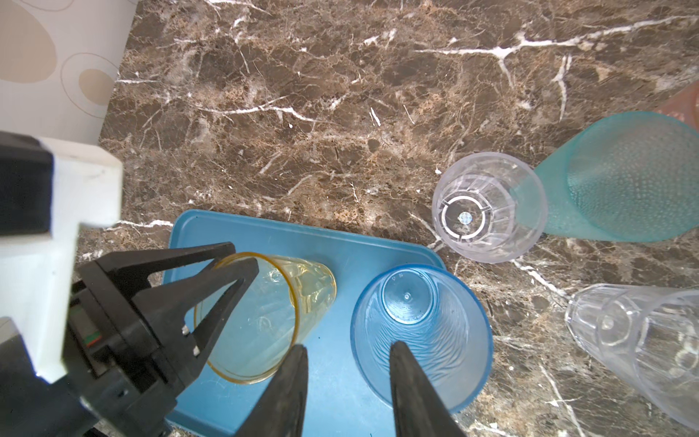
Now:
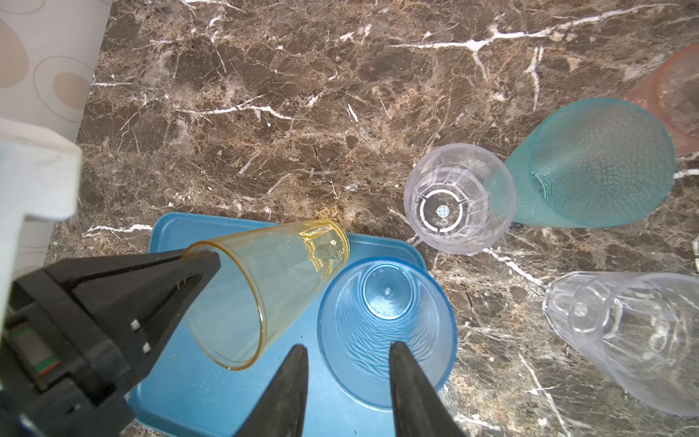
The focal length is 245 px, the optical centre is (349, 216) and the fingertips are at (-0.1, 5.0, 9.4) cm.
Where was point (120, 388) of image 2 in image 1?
[173, 387]
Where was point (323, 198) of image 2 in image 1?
[344, 201]
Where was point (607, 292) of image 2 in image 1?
[632, 306]
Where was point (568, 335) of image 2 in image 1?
[594, 348]
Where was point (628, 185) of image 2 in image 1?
[665, 200]
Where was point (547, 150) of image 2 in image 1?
[577, 161]
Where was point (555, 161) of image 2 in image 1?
[583, 172]
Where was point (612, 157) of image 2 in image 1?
[647, 170]
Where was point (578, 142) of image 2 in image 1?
[611, 155]
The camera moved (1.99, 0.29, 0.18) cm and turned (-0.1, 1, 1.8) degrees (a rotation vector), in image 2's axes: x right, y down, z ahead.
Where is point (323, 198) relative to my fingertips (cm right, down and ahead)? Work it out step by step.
Same point in image 1: (344, 201)
Lens distortion: small
Corrected for the turn = (344, 201) rotated by (0.1, -1, -1.8) degrees = (339, 201)
Parallax in x = 339 - 323 = 16 px
Pixels from centre = 339 - 349 = -10 px
Depth = (focal length * move right - pixels from centre * move ahead) / parallax = (245 * 1.99 - (-10) * 0.18) / 16 = (487.55 - (-1.8)) / 16 = 489.35 / 16 = 30.6 cm
Right of the camera: about -3.2 cm
Down from the camera: about -2.1 cm
Offset = (right, down, depth) - fingertips = (-3.2, -2.1, 30.6) - (-0.1, 5.0, 9.4) = (-3.1, -7.1, 21.2) cm
Between the fingers? no
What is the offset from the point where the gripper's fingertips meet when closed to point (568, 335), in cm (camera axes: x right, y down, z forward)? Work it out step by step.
Same point in image 1: (594, 348)
Lens distortion: small
Corrected for the turn = (594, 348) rotated by (0.1, -1, -1.8) degrees = (589, 338)
Parallax in x = 589 - 568 = 21 px
Pixels from centre = 589 - 349 = 240 px
Depth = (focal length * move right - pixels from centre * move ahead) / parallax = (245 * 1.99 - 240 * 0.18) / 21 = (487.55 - 43.2) / 21 = 444.35 / 21 = 21.2 cm
Right of the camera: about 19.0 cm
Down from the camera: about 9.7 cm
Offset = (right, down, depth) - fingertips = (19.0, 9.7, 21.2) - (-0.1, 5.0, 9.4) = (19.1, 4.7, 11.8) cm
Between the fingers? no
